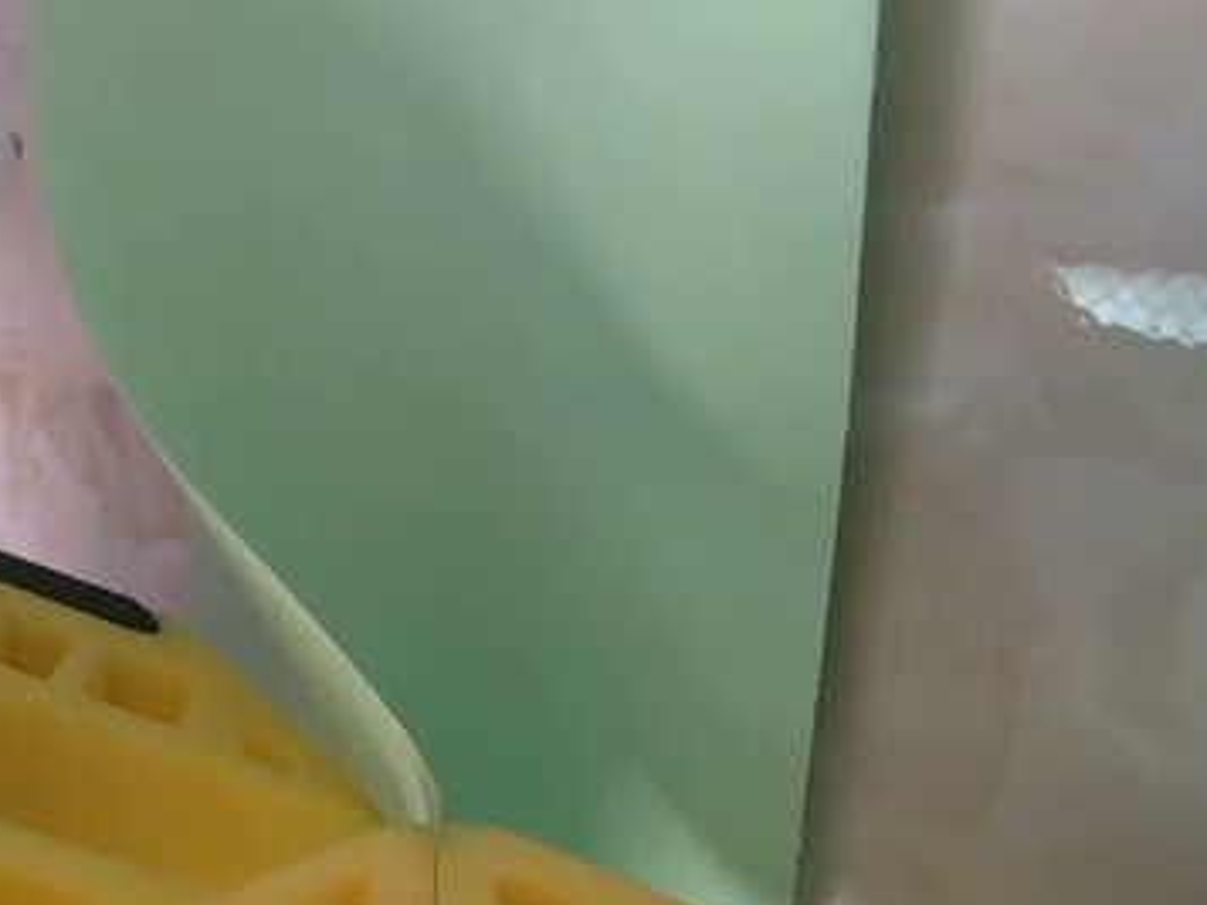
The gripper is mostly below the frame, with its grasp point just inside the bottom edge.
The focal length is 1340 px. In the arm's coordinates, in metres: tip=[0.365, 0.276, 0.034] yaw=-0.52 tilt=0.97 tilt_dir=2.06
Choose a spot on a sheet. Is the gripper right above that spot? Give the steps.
Sheet: at (540, 313)
Spot straight below the gripper: (626, 838)
Gap right in the picture: about -0.007 m
Gap up in the picture: about 0.042 m
Picture right, in the arm's axes = (cos(yaw), sin(yaw)) = (cos(-0.52), sin(-0.52)) = (0.868, -0.497)
Picture up, in the arm's axes = (-sin(yaw), cos(yaw)) = (0.497, 0.868)
Move = gap right * picture right + gap up * picture up = -0.007 * (0.868, -0.497) + 0.042 * (0.497, 0.868) = (0.015, 0.040) m
New position = tip + move = (0.365, 0.276) + (0.015, 0.040) = (0.380, 0.316) m
Distance to move = sqrt(0.015^2 + 0.040^2) = 0.043 m
Lined up (within 0.02 m)? 0.043 >= 0.02, so no
